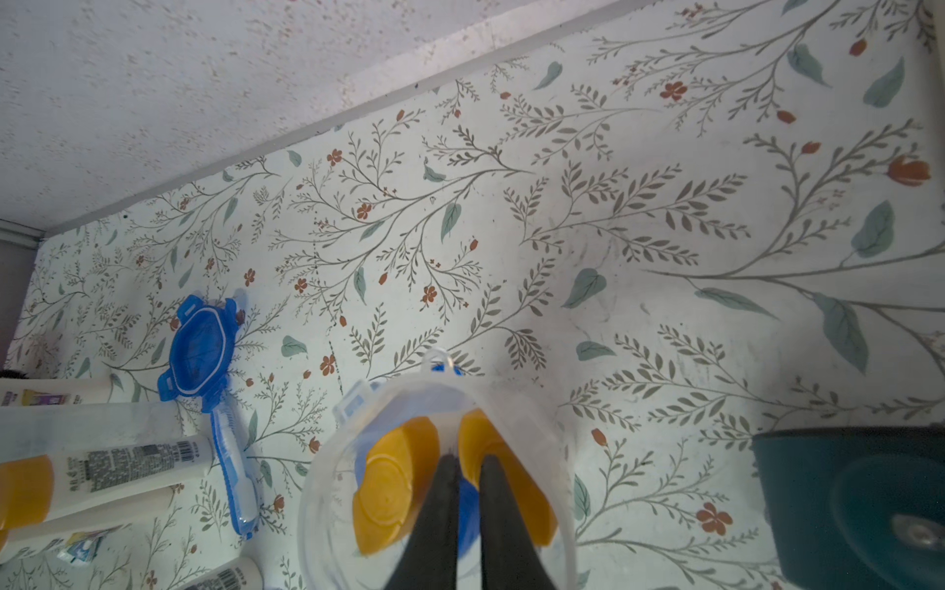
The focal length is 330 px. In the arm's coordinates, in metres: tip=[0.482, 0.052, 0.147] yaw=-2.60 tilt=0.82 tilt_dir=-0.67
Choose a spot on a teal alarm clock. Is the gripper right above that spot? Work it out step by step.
Teal alarm clock: pixel (860, 506)
Going straight down, the gripper lands at: (542, 432)
Gap right in the picture ≈ 0.109 m
Gap up in the picture ≈ -0.009 m
Picture right, in the arm's axes = (cos(yaw), sin(yaw)) = (cos(-2.60), sin(-2.60)) = (-0.857, -0.516)
Picture up, in the arm's axes = (-sin(yaw), cos(yaw)) = (0.516, -0.857)
Move = gap right × picture right + gap up × picture up = 0.109 × (-0.857, -0.516) + (-0.009) × (0.516, -0.857) = (-0.098, -0.049) m
Target = tip + move = (0.482, 0.052) + (-0.098, -0.049) = (0.384, 0.003) m
Length of the move = √((-0.098)² + (-0.049)²) = 0.110 m
Lined up (within 0.02 m)? 0.110 ≥ 0.02, so no
